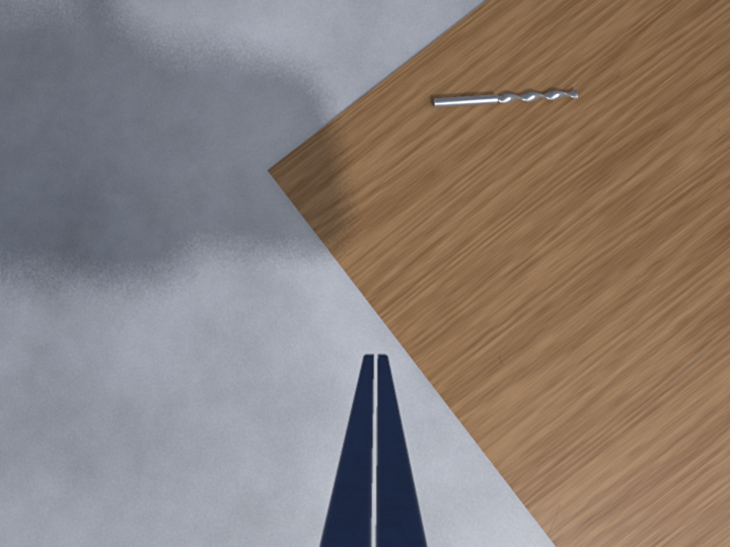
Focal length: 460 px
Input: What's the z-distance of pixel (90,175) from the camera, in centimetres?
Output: 22.4cm
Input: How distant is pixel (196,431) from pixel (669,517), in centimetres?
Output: 19.9cm
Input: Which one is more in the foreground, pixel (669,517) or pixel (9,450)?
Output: Pixel (669,517)
